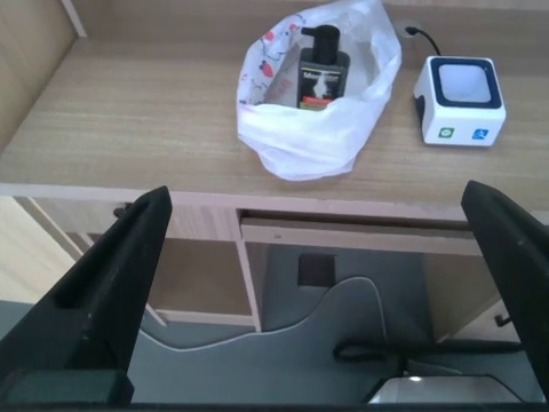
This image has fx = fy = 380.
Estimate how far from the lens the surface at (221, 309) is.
It's 98 centimetres away.
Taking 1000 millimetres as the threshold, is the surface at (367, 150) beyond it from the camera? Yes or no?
No.
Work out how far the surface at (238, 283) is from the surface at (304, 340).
roughly 25 centimetres
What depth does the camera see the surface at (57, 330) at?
Depth: 7 centimetres.
